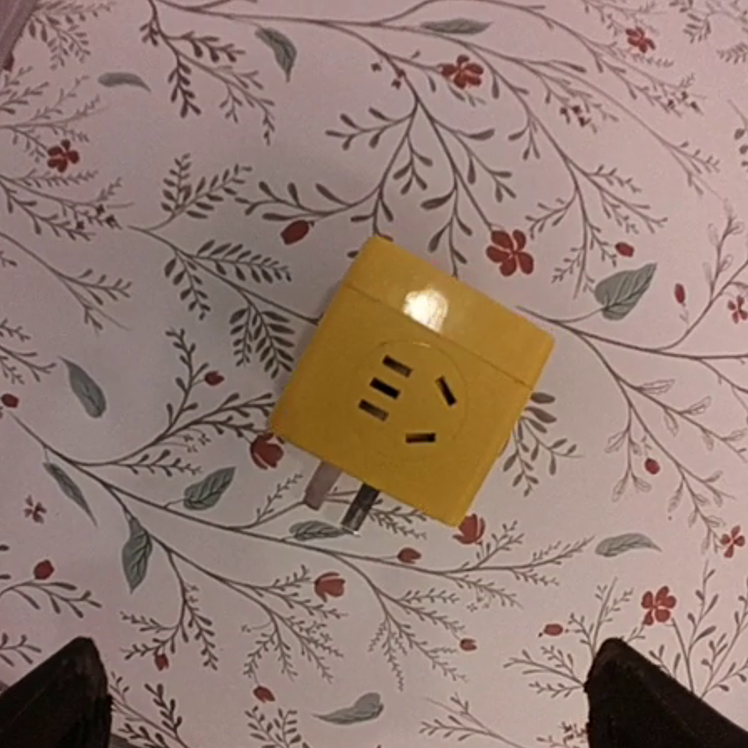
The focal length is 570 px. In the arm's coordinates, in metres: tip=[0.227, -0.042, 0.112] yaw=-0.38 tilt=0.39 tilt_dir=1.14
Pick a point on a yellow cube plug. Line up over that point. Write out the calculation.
Yellow cube plug: at (414, 376)
Spot straight below the gripper: (341, 520)
Offset right in the image ≈ 0.018 m
Offset up in the image ≈ 0.054 m
Image right, in the arm's axes = (cos(yaw), sin(yaw)) = (cos(-0.38), sin(-0.38)) = (0.929, -0.371)
Image up, in the arm's axes = (-sin(yaw), cos(yaw)) = (0.371, 0.929)
Move = offset right · image right + offset up · image up = 0.018 · (0.929, -0.371) + 0.054 · (0.371, 0.929) = (0.037, 0.043) m
Goal = tip + move = (0.227, -0.042) + (0.037, 0.043) = (0.264, 0.001) m
Length of the move = √(0.037² + 0.043²) = 0.057 m
Lined up already (within 0.02 m)? 0.057 ≥ 0.02, so no
